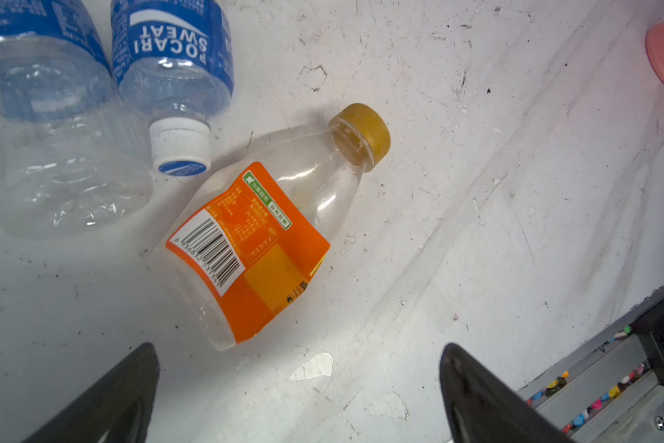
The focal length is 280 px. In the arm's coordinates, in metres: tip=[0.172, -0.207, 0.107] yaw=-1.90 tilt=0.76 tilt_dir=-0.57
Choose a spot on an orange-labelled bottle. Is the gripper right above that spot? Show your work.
Orange-labelled bottle: pixel (256, 240)
Spot straight below the gripper: (267, 325)
Gap right in the image ≈ -0.012 m
Gap up in the image ≈ 0.047 m
Image right, in the arm's axes = (cos(yaw), sin(yaw)) = (cos(-1.90), sin(-1.90)) = (-0.323, -0.946)
Image up, in the arm's axes = (-sin(yaw), cos(yaw)) = (0.946, -0.323)
Move = gap right * image right + gap up * image up = -0.012 * (-0.323, -0.946) + 0.047 * (0.946, -0.323) = (0.048, -0.004) m
Target = tip + move = (0.172, -0.207) + (0.048, -0.004) = (0.220, -0.211) m
Distance to move = sqrt(0.048^2 + (-0.004)^2) = 0.048 m
Lined up (within 0.02 m)? 0.048 >= 0.02, so no
